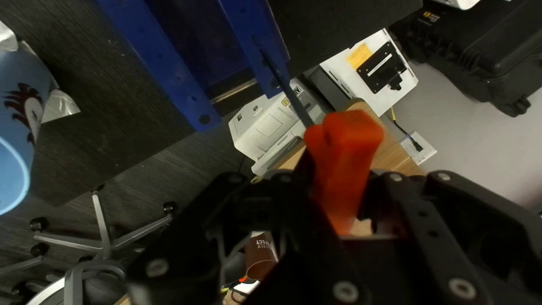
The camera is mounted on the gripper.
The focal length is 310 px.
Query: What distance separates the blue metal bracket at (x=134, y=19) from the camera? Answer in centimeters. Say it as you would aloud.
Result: Twenty-one centimetres
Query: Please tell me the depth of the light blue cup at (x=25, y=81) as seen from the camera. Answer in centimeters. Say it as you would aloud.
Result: Twenty-four centimetres
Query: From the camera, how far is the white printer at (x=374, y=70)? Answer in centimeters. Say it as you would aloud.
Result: One hundred ten centimetres
